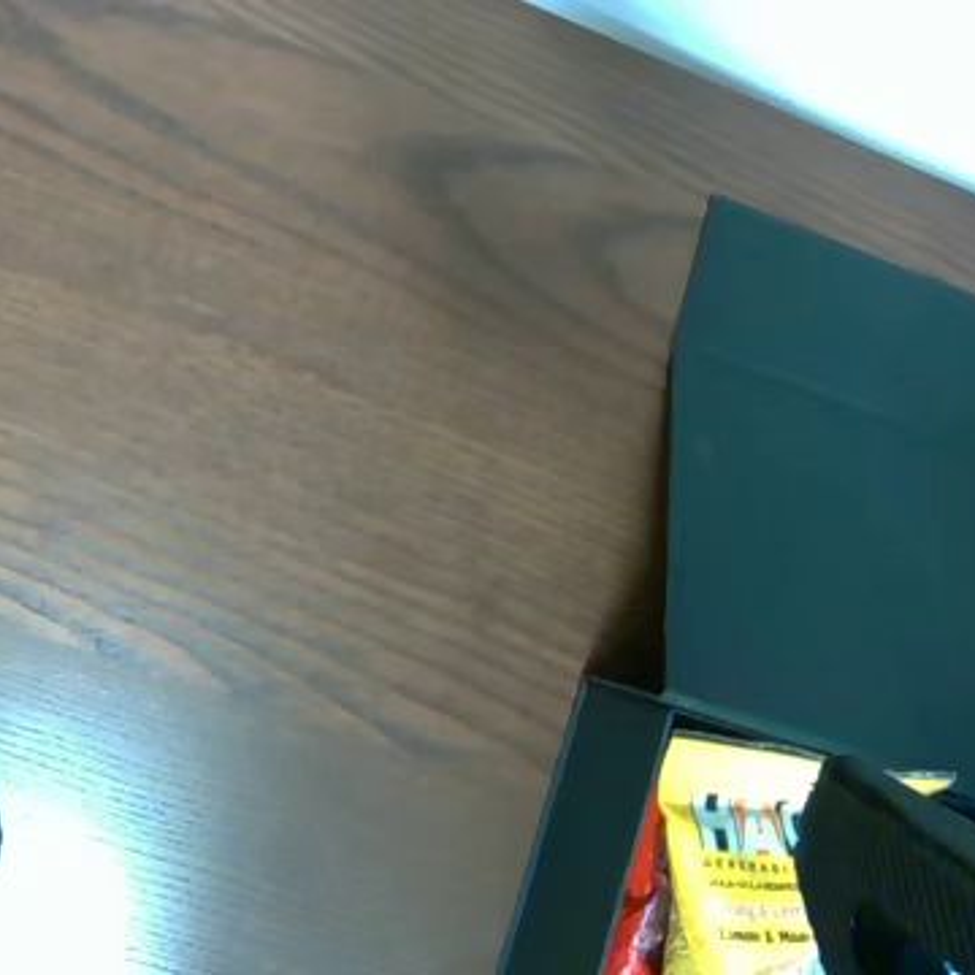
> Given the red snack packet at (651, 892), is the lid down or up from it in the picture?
Up
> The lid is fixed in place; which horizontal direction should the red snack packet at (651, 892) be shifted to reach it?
Right
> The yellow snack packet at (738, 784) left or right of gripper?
Right
